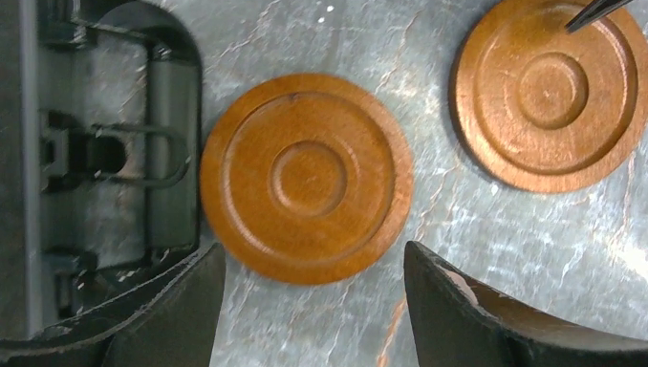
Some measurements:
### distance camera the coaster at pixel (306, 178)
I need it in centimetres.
21.8 centimetres

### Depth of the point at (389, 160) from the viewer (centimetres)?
21.6 centimetres

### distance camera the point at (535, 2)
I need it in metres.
0.217 metres

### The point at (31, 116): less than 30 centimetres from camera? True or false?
True

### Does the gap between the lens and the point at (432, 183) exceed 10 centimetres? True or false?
True

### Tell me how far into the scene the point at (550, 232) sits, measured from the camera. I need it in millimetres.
236 millimetres

